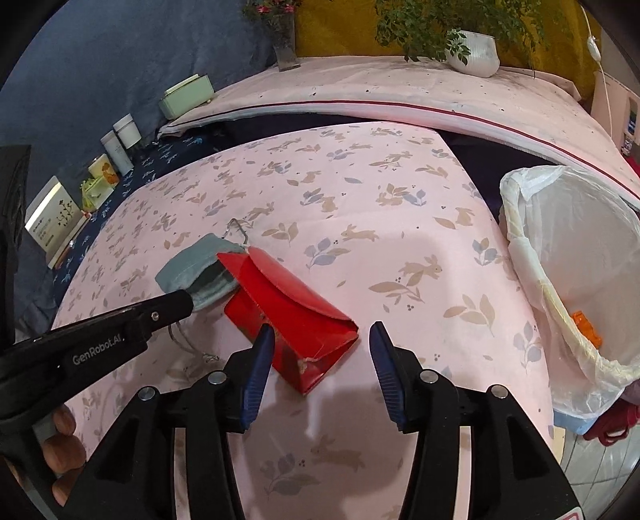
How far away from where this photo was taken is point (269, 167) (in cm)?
29.4

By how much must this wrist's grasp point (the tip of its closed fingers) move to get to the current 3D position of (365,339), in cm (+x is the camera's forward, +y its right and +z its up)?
(1.3, 2.5, -0.5)

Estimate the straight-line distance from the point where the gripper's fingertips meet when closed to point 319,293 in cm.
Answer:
4.3

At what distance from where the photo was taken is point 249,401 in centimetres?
7.2

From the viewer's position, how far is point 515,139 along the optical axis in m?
0.218

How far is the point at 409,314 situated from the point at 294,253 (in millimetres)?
99

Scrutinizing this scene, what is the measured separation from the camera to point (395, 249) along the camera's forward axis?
0.176m

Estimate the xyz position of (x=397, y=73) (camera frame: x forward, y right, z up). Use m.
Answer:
(0.429, 0.178, 0.462)

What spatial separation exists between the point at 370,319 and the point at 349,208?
0.107 m

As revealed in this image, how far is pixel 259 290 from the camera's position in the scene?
132 mm

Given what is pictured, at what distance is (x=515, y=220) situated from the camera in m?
0.147

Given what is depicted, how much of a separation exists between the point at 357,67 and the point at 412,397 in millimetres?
769

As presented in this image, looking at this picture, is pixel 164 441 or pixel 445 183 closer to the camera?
pixel 164 441

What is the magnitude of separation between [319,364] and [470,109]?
0.361m

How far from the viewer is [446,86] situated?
13.12 inches

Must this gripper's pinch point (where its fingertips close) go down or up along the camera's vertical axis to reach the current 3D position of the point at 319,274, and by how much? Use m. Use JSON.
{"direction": "up", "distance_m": 0.033}

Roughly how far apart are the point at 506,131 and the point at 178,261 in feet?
1.305

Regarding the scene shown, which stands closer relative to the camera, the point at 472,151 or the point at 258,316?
the point at 258,316

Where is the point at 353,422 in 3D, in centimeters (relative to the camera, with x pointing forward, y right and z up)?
(11.4, 1.7, -8.2)

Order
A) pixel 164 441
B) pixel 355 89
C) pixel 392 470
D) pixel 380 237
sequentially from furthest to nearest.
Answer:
pixel 355 89
pixel 380 237
pixel 392 470
pixel 164 441

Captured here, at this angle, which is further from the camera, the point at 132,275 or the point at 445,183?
the point at 132,275

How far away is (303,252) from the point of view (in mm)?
193

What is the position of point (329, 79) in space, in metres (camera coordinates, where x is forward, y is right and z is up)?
(0.462, 0.019, 0.450)

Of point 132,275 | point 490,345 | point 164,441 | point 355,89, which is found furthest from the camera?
point 355,89

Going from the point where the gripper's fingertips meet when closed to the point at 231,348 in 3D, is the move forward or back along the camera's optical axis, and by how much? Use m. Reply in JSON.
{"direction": "forward", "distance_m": 0.027}

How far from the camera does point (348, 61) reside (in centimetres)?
67.7

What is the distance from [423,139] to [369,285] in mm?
234
